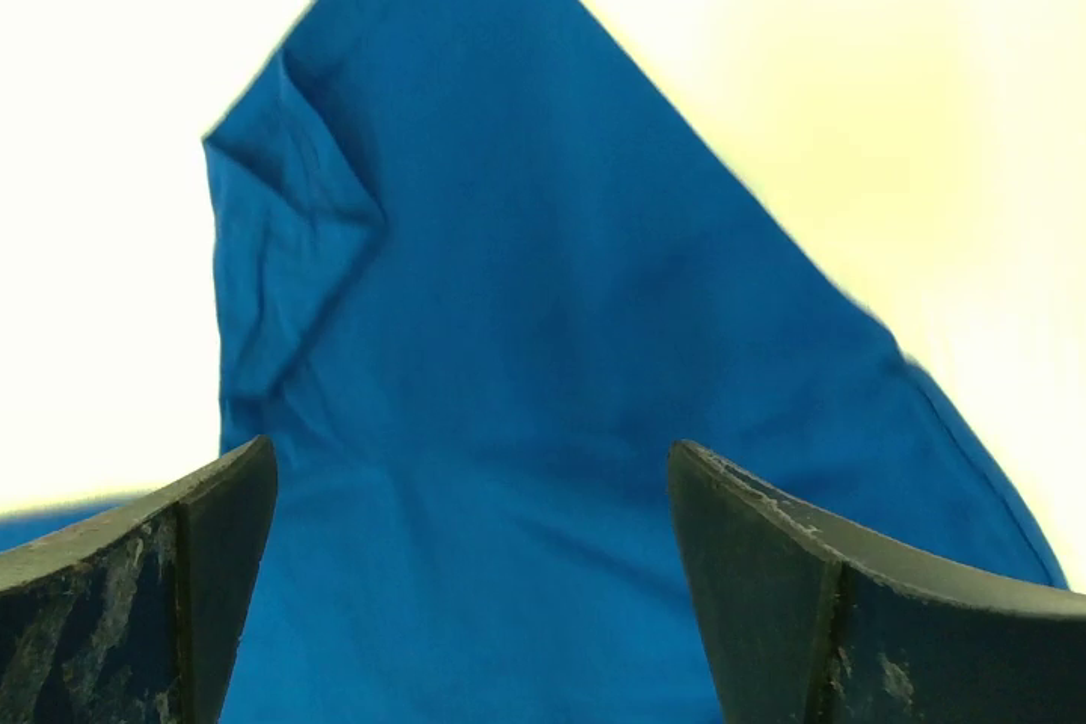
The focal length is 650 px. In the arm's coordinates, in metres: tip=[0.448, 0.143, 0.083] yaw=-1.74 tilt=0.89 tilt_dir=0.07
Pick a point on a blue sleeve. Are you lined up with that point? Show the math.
Blue sleeve: pixel (481, 303)
Going straight down, the gripper lands at: (525, 428)
Error right in the picture ≈ -0.014 m
Error up in the picture ≈ 0.039 m
Picture right, in the arm's axes = (cos(yaw), sin(yaw)) = (cos(-1.74), sin(-1.74)) = (-0.168, -0.986)
Picture up, in the arm's axes = (-sin(yaw), cos(yaw)) = (0.986, -0.168)
Move = error right * picture right + error up * picture up = -0.014 * (-0.168, -0.986) + 0.039 * (0.986, -0.168) = (0.041, 0.007) m
Target = tip + move = (0.448, 0.143) + (0.041, 0.007) = (0.489, 0.150) m
Length of the move = sqrt(0.041^2 + 0.007^2) = 0.042 m
Lined up (within 0.02 m)? 0.042 >= 0.02, so no
